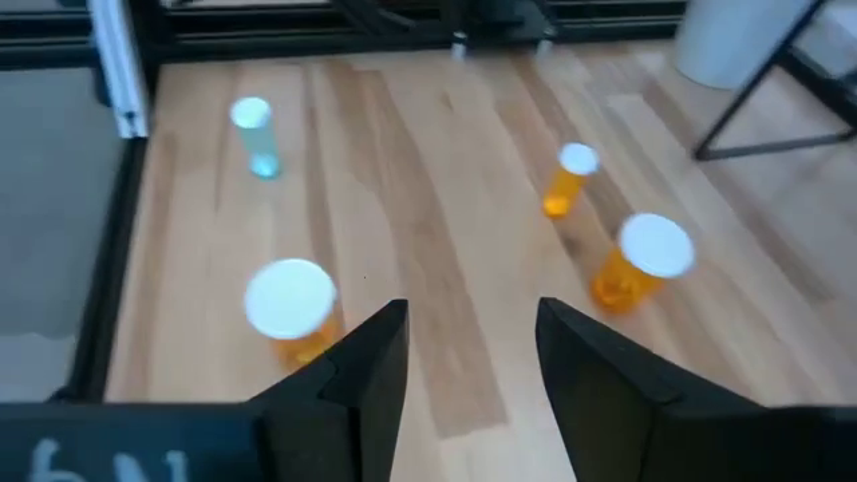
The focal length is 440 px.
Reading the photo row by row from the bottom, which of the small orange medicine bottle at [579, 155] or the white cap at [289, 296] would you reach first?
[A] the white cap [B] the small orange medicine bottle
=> A
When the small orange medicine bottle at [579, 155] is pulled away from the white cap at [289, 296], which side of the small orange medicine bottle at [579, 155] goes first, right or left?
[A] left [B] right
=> B
